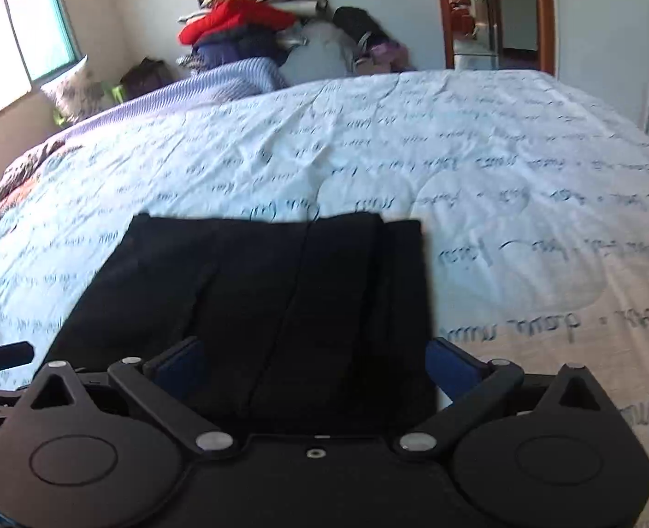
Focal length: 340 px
**Question:** From where this photo was taken, how far away is pixel (158, 21) in meters?
**Answer:** Pixel (158, 21) sits about 2.1 m away.

**Question:** From where this photo was taken, how far away is pixel (258, 19) in meters?
**Answer:** Pixel (258, 19) sits about 1.5 m away.

**Question:** From where this photo was taken, how far away is pixel (167, 51) in meters?
**Answer:** Pixel (167, 51) sits about 2.3 m away.

**Question:** From where this photo was taken, how far away is pixel (498, 3) in meters?
**Answer:** Pixel (498, 3) sits about 2.6 m away.

**Question:** From where this photo was taken, how far away is pixel (522, 262) in meters?
**Answer:** Pixel (522, 262) sits about 0.2 m away.

**Question:** From where this photo was taken, how far away is pixel (144, 61) in meters?
**Answer:** Pixel (144, 61) sits about 2.3 m away.

**Question:** Camera distance of pixel (591, 201) in meters?
**Answer:** Depth: 0.2 m.

**Question:** In the actual world, pixel (591, 201) is how far from pixel (498, 3) in meters?
**Answer:** It's about 4.1 m.

